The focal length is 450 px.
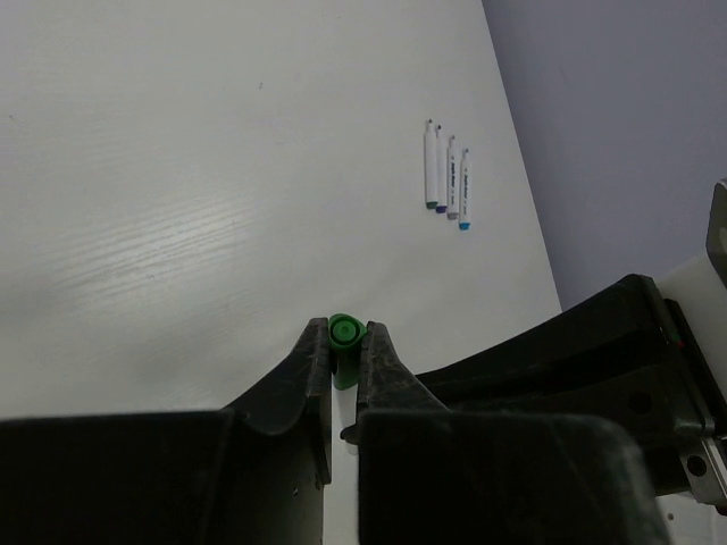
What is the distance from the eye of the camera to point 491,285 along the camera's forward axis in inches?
23.42

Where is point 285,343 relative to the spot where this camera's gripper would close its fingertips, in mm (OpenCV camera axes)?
(-61, 37, 217)

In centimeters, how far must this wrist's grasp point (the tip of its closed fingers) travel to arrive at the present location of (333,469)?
5.1

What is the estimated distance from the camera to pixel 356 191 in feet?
1.441

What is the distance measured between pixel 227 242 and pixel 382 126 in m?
0.228

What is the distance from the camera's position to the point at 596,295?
0.547ft

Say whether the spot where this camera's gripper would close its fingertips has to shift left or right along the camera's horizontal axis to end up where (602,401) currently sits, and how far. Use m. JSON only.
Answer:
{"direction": "right", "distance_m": 0.086}

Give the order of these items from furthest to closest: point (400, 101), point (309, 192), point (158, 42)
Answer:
point (400, 101)
point (309, 192)
point (158, 42)

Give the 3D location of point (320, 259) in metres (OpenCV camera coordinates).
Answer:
(-0.041, -0.018, 0.401)

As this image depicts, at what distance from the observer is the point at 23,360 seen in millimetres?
247

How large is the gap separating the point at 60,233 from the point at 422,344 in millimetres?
342

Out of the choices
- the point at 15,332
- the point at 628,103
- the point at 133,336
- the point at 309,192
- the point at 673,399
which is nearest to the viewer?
the point at 673,399

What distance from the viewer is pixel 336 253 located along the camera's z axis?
0.414 metres

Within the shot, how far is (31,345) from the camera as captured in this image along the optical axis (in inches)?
9.83

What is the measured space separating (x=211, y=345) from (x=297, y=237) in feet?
0.384

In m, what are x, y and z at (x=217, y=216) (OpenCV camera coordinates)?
(-0.113, -0.047, 0.336)

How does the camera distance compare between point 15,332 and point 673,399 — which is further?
point 15,332

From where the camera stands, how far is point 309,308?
0.386 meters

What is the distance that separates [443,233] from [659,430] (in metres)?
0.409

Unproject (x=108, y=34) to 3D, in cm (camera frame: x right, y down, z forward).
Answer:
(-17.3, -16.4, 29.5)

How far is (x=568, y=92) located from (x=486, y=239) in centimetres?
27.5

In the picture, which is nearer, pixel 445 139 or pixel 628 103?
pixel 445 139

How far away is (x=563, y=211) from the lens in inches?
28.55

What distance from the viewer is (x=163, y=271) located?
304 mm

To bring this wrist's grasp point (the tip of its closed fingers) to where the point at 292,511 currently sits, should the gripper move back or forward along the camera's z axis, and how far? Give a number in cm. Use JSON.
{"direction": "back", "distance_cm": 8.5}

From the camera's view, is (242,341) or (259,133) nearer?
(242,341)
